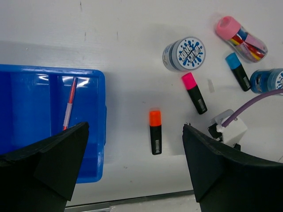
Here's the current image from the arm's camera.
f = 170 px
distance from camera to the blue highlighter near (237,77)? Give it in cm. It's about 43.2 cm away.
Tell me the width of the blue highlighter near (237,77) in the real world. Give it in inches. Around 1.0 in, I'd say.
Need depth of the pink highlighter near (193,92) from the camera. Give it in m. About 0.404 m.
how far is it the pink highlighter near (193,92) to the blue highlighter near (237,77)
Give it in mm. Approximately 129 mm.
